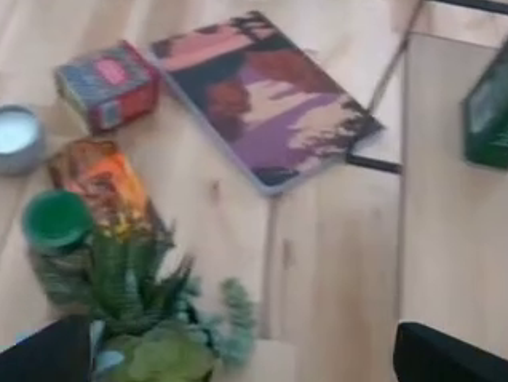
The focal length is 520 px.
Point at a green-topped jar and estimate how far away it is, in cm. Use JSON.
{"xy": [59, 224], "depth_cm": 33.0}
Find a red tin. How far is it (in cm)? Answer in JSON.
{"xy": [109, 85], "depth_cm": 47.9}
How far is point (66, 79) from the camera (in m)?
0.477
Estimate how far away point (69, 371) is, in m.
0.091
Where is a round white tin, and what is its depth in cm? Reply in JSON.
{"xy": [8, 135], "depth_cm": 46.2}
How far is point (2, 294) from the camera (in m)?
0.420
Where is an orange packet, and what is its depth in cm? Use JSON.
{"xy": [96, 170], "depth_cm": 45.8}
